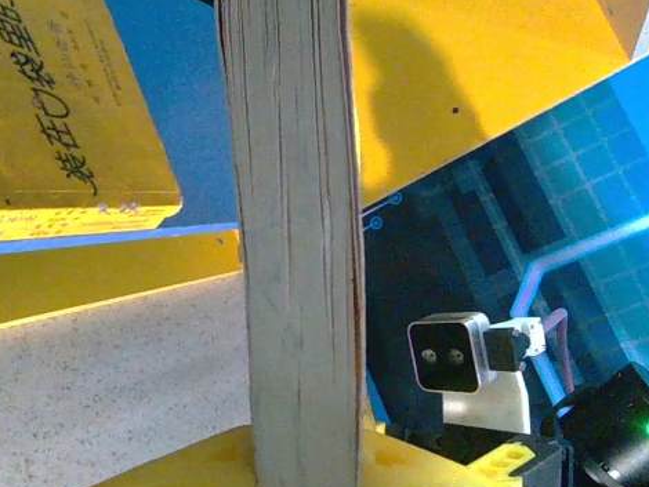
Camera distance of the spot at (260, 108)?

It's 67 millimeters away.

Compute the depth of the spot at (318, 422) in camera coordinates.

The spot at (318, 422) sits about 65 millimeters away.

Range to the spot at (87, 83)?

It's about 237 millimeters away.

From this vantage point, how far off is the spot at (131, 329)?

It's 419 millimeters away.

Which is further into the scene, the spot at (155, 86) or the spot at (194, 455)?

That's the spot at (155, 86).

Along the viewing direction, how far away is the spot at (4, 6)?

212 millimeters from the camera.

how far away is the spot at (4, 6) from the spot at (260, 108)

I get 205 millimeters.

